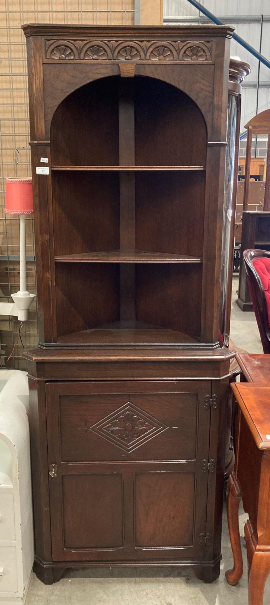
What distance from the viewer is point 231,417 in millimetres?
2141

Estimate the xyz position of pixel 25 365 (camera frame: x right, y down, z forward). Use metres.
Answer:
(-0.59, 0.34, 2.56)

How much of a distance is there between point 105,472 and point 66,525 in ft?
0.90

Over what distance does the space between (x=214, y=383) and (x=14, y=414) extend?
2.50 ft

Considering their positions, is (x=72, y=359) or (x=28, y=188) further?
(x=28, y=188)

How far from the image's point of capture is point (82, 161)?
1.95 meters

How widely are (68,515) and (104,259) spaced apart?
1004 millimetres

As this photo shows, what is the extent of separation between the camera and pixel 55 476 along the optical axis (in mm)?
1807

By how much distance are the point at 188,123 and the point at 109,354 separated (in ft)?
3.08

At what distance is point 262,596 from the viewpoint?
4.74ft

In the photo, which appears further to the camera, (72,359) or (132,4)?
(132,4)

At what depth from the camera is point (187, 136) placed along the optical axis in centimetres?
183

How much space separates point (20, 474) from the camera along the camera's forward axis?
1.70m

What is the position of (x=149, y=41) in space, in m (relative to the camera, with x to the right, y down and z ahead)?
(0.05, -0.86, 1.56)

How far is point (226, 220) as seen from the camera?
1.85 metres

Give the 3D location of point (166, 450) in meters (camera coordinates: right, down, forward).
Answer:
(0.12, 0.56, 1.80)

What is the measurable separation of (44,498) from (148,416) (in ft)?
1.69

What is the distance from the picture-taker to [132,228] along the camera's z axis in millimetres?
2119

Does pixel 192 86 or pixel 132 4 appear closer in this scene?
pixel 192 86

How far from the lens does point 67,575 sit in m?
1.94

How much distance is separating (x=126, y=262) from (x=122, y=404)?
532 mm
